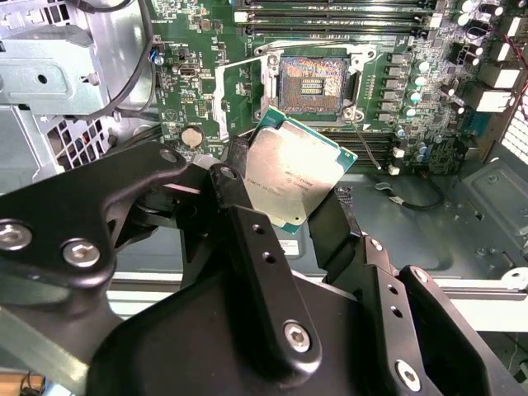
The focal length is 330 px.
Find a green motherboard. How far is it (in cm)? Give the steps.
Position in the image: (400, 72)
Edges: (157, 87), (514, 87)
Size in pixels = 514 - 157 = 357 px
Actual size ~ 29.9 cm
Depth = focal length * actual size / size in pixels = 330 * 29.9 / 357 = 27.6 cm
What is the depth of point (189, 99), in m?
0.302
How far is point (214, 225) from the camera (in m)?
0.097
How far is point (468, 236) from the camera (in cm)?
26.7
